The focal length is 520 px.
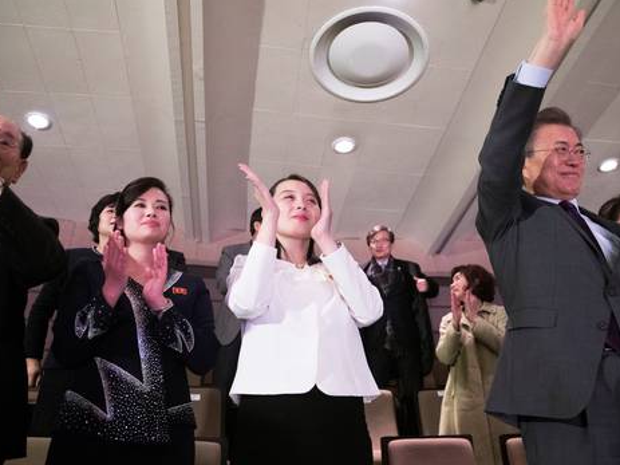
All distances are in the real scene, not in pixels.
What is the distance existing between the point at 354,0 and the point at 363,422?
108 inches

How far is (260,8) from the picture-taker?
3229 mm

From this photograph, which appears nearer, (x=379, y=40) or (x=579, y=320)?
(x=579, y=320)

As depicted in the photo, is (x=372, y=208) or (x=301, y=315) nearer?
(x=301, y=315)

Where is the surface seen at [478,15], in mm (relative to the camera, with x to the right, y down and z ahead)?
(1077, -1386, 3269)

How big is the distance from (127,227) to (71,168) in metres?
3.58

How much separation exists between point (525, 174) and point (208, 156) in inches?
129

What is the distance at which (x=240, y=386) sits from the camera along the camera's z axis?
4.20 ft

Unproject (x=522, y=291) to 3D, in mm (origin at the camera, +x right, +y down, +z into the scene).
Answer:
(481, 133, 1156)

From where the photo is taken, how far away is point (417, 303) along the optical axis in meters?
3.74

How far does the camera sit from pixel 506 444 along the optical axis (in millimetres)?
2134

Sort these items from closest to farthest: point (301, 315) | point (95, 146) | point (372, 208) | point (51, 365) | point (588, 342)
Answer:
1. point (588, 342)
2. point (301, 315)
3. point (51, 365)
4. point (95, 146)
5. point (372, 208)

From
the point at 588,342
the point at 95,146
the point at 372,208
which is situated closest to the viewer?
the point at 588,342

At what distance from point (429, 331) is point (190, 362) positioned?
261cm

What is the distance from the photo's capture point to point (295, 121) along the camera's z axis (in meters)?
4.17

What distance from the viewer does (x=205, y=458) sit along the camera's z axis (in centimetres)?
180

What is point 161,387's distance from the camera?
48.3 inches

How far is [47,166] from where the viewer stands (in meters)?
4.63

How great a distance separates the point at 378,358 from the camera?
11.0 feet

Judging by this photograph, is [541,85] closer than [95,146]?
Yes

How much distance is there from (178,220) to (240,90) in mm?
2122

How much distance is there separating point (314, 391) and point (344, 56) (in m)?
2.83

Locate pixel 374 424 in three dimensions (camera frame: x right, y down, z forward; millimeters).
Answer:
(362, 1076, 2903)
